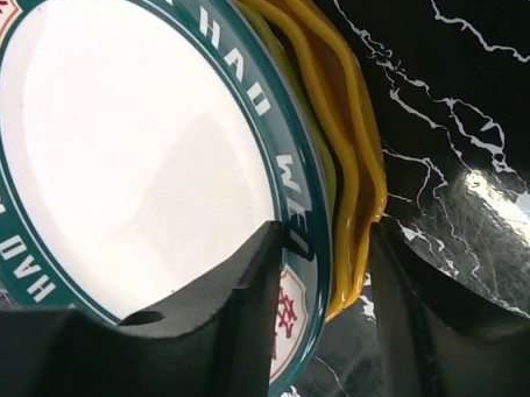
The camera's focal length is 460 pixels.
Is the teal plate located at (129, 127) less than 100 mm from where the fingers end?

yes

